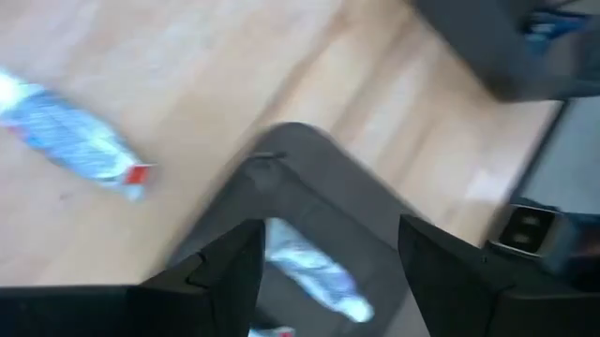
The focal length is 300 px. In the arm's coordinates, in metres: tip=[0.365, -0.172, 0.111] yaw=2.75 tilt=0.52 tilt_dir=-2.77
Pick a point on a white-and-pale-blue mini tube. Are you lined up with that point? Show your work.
White-and-pale-blue mini tube: at (314, 271)
Going straight down, the gripper lands at: (254, 197)
Error right in the image ≈ 0.037 m
Error up in the image ≈ -0.052 m
Image right, in the arm's axes = (cos(yaw), sin(yaw)) = (cos(2.75), sin(2.75)) = (-0.924, 0.382)
Image up, in the arm's axes = (-sin(yaw), cos(yaw)) = (-0.382, -0.924)
Move = error right × image right + error up × image up = 0.037 × (-0.924, 0.382) + (-0.052) × (-0.382, -0.924) = (-0.014, 0.062) m
New position = tip + move = (0.365, -0.172) + (-0.014, 0.062) = (0.351, -0.110) m
Distance to move = √((-0.014)² + 0.062²) = 0.064 m
Lined up (within 0.02 m)? 0.064 ≥ 0.02, so no
